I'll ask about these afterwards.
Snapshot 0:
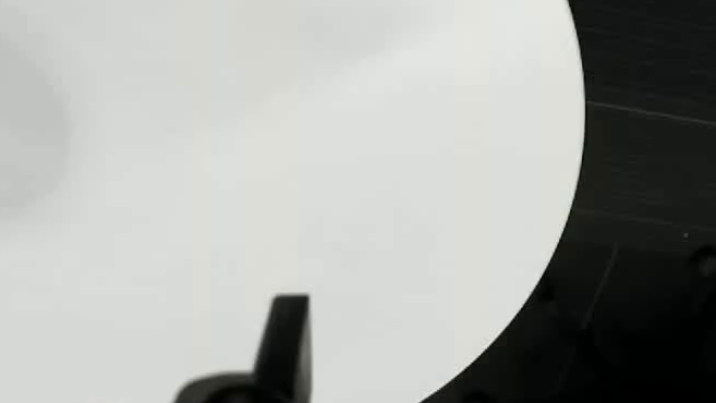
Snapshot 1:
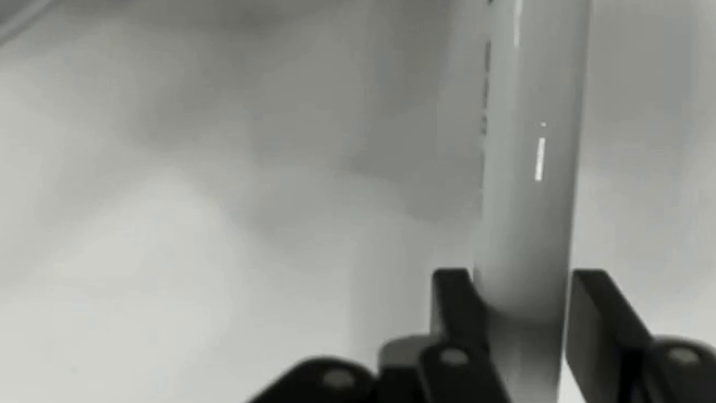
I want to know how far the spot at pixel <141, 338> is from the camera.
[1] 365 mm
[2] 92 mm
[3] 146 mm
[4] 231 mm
[4] 231 mm
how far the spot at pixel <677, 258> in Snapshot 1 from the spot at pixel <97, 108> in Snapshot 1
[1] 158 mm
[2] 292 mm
[1] 158 mm
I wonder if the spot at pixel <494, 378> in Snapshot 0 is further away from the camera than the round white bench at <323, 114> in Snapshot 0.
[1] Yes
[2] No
[1] Yes
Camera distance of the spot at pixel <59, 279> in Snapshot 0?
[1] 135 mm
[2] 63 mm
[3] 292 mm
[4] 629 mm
[4] 629 mm
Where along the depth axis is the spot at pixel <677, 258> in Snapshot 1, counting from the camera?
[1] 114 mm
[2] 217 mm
[2] 217 mm
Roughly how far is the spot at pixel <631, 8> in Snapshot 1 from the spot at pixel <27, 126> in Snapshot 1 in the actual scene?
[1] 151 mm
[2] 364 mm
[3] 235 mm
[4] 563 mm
[1] 151 mm
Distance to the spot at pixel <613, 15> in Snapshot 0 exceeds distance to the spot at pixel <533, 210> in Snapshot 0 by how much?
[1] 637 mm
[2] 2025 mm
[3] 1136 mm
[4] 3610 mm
[1] 637 mm
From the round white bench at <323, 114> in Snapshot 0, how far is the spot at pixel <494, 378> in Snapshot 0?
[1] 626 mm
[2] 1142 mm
[2] 1142 mm
